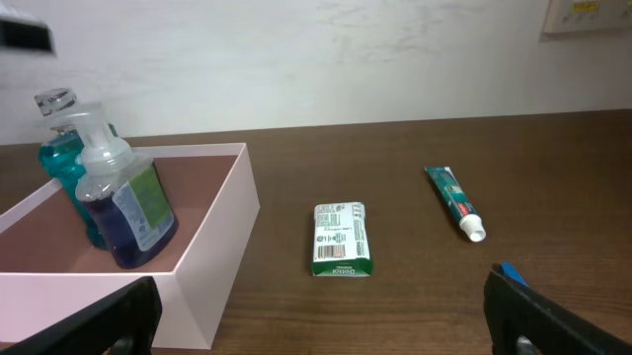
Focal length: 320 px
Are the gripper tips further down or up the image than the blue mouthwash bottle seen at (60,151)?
The gripper tips are further down in the image.
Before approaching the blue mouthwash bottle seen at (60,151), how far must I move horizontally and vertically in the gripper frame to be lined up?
The gripper should go 24.6 centimetres left and 3.4 centimetres down.
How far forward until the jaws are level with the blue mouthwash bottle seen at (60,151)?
About 21.5 centimetres along the axis.
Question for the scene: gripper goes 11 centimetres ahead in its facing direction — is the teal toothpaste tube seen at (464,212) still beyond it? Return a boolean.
True
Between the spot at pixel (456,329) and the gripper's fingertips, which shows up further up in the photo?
The gripper's fingertips are further up in the photo.
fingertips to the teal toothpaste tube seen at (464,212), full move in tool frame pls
Using the gripper's own axes, the move from the fingertips to the teal toothpaste tube seen at (464,212) is 16.0 centimetres right, 10.6 centimetres down and 22.4 centimetres forward.
